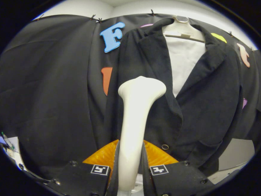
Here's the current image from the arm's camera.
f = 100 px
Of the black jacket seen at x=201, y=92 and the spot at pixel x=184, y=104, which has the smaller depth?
The black jacket seen at x=201, y=92
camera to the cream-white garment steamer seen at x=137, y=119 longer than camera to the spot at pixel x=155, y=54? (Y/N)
N
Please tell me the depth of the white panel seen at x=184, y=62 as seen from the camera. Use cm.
18.9 cm
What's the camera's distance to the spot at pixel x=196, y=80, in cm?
17.0 cm
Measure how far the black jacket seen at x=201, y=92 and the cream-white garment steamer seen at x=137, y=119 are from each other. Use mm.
165 mm
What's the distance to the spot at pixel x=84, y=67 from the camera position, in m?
0.748 m
